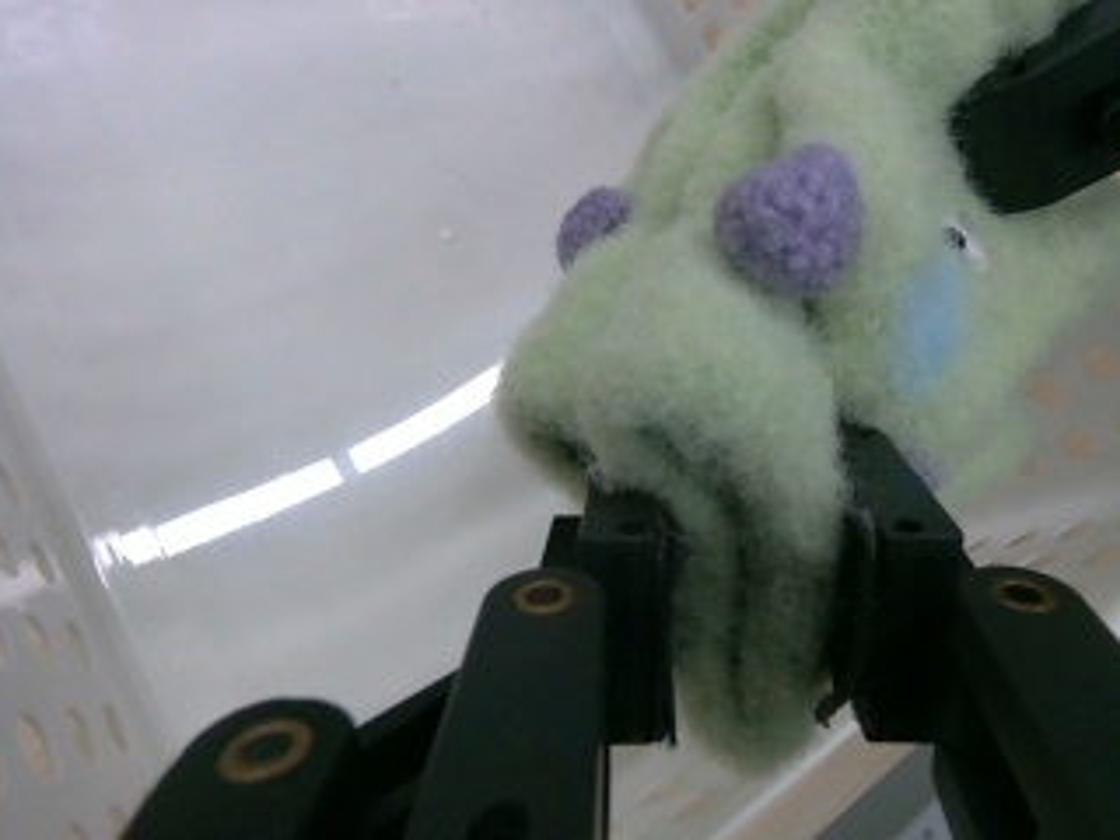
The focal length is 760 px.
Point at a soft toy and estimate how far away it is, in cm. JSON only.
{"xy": [806, 292], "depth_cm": 8.6}
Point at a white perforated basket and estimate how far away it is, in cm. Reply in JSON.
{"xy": [257, 183], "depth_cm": 18.3}
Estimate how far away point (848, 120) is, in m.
0.087
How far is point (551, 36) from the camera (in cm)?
23.3
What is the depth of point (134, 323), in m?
0.163
